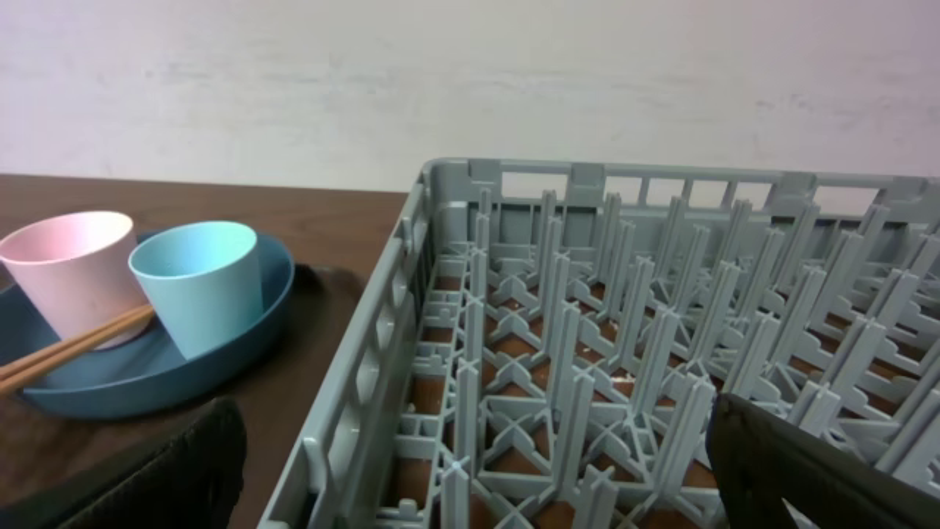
Prompt: Suppose a robot drags the light blue cup a little to the right. Relative to the image, is that away from the centre or toward the centre?
[a] away from the centre [b] toward the centre
Response: b

Prompt: Where should a robot be, left or right of the light blue cup, to push it away from the side edge of the picture it's nearest?
[a] left [b] right
Response: a

Prompt: To drop the plate located at <80, 394> out of the shot soonest, which way should the camera pan, left or right?
[a] left [b] right
Response: b

